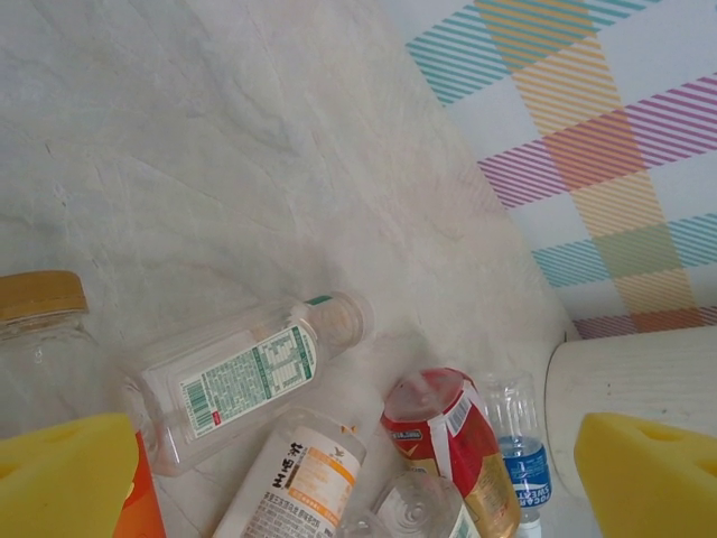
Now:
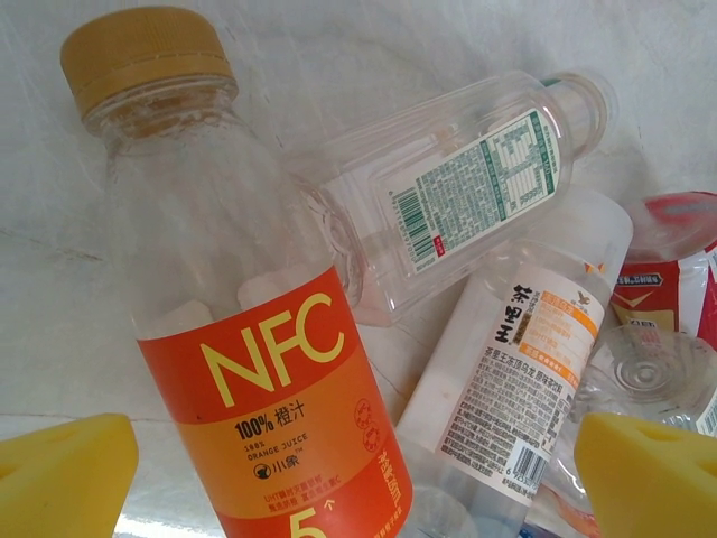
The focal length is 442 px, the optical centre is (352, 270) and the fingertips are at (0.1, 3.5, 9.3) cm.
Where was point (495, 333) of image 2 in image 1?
[273, 480]
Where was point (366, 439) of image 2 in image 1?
out of view
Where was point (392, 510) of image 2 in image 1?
out of view
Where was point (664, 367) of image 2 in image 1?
[428, 506]
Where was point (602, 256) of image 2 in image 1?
[354, 420]
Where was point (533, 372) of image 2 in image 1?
[297, 511]
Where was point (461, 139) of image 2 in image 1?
[239, 346]
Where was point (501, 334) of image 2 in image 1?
[277, 481]
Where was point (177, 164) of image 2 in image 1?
[32, 364]
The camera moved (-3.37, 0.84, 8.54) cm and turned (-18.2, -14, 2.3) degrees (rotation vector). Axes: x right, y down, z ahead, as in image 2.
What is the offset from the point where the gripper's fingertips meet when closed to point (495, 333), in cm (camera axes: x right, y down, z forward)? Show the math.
Same point in image 1: (273, 480)
Lens distortion: small
Without the rotation = (273, 480) rotated by (18.2, 14, -2.3) degrees = (390, 325)
Disparity in x = 390 - 495 = -105 px
Pixels from centre = 390 - 352 = 38 px
Depth = (focal length * move right - pixels from centre * move ahead) / disparity = (442 * (-3.37) - 38 * 8.54) / (-105) = (-1489.54 - 324.52) / (-105) = -1814.06 / (-105) = 17.3 cm
Right of the camera = (x - centre x) * depth / focal length = (495 - 352) * 17.3 / 442 = 5.6 cm
Down from the camera = (y - centre y) * depth / focal length = (333 - 270) * 17.3 / 442 = 2.5 cm
Offset = (right, down, depth) - fingertips = (5.6, 2.5, 17.3) - (0.1, 3.5, 9.3) = (5.5, -1.0, 8.0) cm
Is that point where the fingertips would close? no
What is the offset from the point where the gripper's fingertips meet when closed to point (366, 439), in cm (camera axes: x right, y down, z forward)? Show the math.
Same point in image 1: out of view, so can't triangulate
Estimated depth ~ 11.6 cm
Right of the camera = (x - centre x) * depth / focal length = (366 - 352) * 11.6 / 442 = 0.4 cm
Down from the camera = (y - centre y) * depth / focal length = (439 - 270) * 11.6 / 442 = 4.4 cm
Offset = (right, down, depth) - fingertips = (0.4, 4.4, 11.6) - (0.1, 3.5, 9.3) = (0.3, 0.9, 2.3) cm
Is that point where the fingertips would close? no
